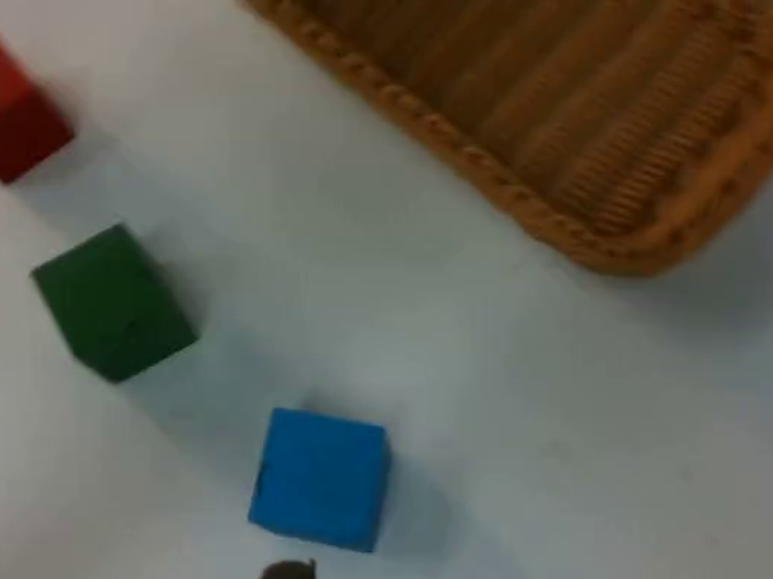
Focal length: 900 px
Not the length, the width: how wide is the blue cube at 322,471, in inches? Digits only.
2.1
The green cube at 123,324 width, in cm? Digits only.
4.9
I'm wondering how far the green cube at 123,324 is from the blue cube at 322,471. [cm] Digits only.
11.1
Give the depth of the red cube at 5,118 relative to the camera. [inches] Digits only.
17.2
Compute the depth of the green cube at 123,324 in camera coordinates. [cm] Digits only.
39.4
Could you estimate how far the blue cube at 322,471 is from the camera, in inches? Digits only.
14.4
